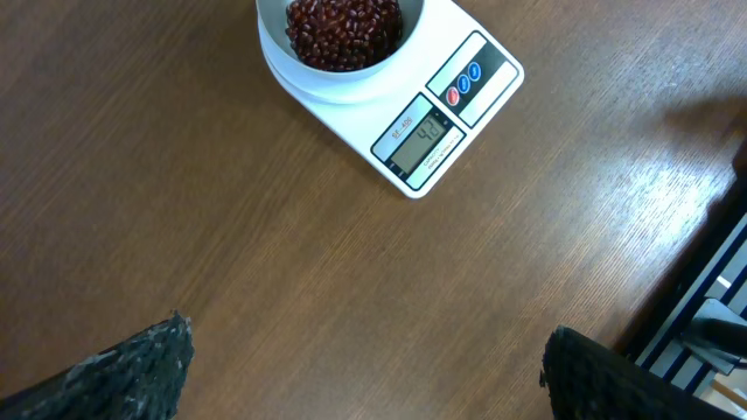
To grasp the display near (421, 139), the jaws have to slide right.
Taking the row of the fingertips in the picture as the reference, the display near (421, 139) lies above it.
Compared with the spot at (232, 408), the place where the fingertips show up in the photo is higher.
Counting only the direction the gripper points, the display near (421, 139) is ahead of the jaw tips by 25cm.
